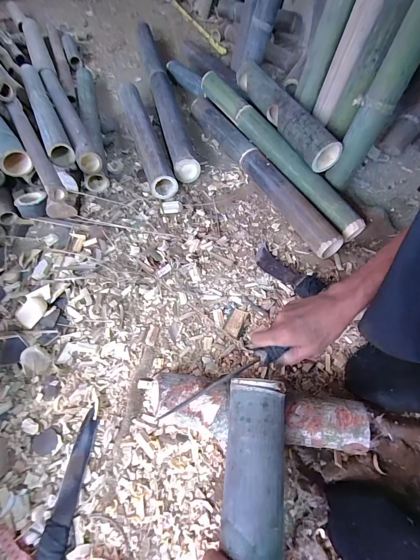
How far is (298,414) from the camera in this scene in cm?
42.2

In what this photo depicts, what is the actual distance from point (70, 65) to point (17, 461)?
1.351 meters

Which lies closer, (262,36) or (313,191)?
(313,191)

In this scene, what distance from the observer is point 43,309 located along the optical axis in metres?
0.568

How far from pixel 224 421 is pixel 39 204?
659mm

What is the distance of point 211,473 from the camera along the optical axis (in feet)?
1.445

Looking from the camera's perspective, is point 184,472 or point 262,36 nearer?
point 184,472

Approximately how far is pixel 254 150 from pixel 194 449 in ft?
2.268

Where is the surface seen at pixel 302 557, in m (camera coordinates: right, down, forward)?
(0.125, 0.374, 0.382)

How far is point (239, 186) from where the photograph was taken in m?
0.763

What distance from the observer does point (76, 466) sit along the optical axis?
44.6 cm

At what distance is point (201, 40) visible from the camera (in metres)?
1.256

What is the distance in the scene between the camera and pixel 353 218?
62.0 cm

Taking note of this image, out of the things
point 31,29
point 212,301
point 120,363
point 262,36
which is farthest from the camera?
point 31,29

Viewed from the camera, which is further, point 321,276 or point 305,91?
point 305,91

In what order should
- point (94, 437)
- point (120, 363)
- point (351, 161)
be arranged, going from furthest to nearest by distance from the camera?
point (351, 161) > point (120, 363) > point (94, 437)

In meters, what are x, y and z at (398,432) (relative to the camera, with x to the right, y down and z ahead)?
(0.297, 0.240, 0.444)

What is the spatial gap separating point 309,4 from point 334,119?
26.89 inches

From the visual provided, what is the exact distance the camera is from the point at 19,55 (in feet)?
3.815

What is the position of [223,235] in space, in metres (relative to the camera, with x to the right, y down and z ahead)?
(0.032, -0.105, 0.676)

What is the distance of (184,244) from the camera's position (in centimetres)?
66.5

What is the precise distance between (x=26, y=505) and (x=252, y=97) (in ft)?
3.400

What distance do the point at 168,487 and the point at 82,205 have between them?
666 mm
